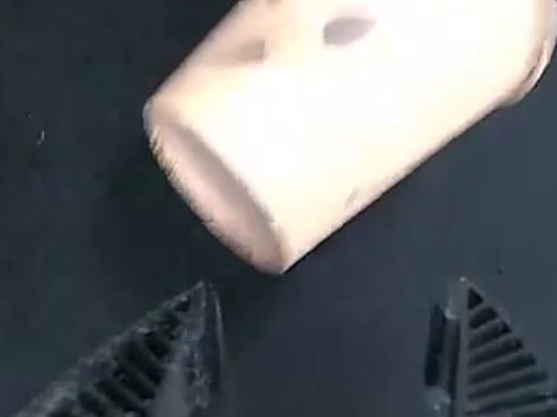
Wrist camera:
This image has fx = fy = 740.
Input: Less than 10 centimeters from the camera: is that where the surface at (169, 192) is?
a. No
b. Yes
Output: a.
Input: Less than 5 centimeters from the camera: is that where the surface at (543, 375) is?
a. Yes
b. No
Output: b.
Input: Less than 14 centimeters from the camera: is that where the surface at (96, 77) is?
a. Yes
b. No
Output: b.
